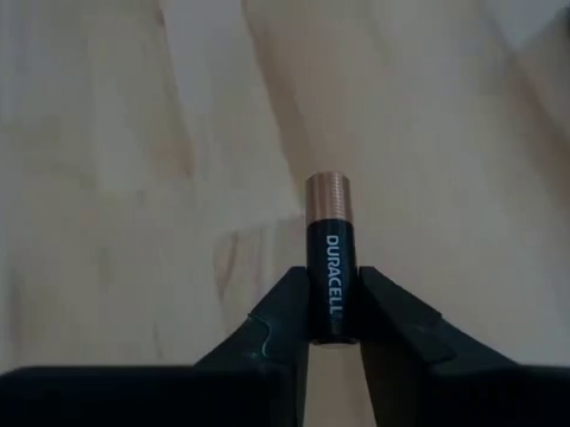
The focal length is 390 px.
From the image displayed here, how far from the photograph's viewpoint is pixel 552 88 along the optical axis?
0.199m

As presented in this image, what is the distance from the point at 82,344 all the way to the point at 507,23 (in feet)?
0.888

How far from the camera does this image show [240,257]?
0.174 m

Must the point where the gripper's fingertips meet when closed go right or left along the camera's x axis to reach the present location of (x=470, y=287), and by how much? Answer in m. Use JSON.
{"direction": "right", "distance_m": 0.068}

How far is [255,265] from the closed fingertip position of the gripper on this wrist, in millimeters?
69

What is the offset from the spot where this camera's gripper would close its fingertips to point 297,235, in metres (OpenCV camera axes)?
(-0.007, -0.009, 0.067)

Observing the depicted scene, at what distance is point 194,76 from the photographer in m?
0.208

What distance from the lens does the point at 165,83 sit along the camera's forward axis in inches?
8.14

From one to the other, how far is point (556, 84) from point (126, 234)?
0.230 m

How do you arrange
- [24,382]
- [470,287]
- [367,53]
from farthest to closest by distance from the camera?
[367,53]
[470,287]
[24,382]

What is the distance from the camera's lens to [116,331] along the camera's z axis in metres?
0.165

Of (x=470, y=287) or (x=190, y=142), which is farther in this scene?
(x=190, y=142)

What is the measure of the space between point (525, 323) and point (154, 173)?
0.589 ft

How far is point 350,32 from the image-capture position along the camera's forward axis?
21.4 cm

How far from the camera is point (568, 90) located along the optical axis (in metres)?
0.198

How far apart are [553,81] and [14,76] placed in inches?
11.39

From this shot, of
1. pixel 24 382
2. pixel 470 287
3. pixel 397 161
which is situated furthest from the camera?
pixel 397 161

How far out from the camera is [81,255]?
0.177 meters

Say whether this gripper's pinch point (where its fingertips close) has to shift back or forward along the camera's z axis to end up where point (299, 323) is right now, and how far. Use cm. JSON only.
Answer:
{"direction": "back", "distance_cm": 3.7}

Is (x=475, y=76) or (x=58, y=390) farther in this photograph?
(x=475, y=76)

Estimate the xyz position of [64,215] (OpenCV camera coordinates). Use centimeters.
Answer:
(-10.4, 0.1, 18.4)

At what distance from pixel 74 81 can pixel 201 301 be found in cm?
14.0

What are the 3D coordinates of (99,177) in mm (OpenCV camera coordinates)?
(-90, -18, 189)

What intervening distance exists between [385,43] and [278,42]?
59 millimetres

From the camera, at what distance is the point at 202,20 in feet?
0.723

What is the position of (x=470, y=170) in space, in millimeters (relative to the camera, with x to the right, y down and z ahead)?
(89, -21, 184)

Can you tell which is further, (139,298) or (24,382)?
(139,298)
